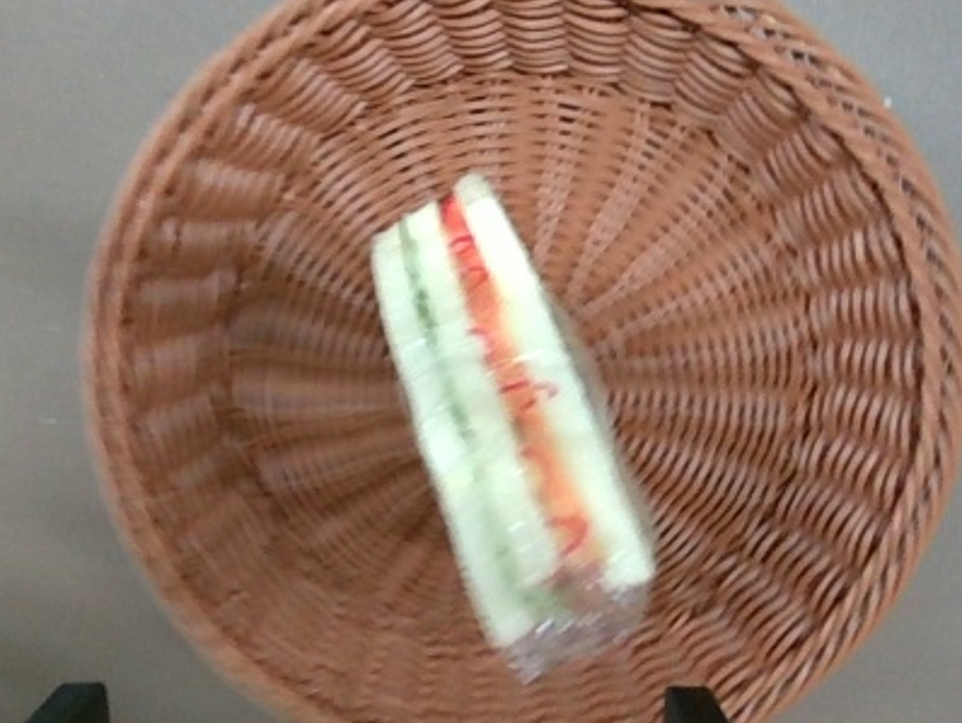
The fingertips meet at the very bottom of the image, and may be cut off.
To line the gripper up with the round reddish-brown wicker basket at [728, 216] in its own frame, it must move 9 centimetres up.
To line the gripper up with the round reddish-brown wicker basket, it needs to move 11 centimetres right.
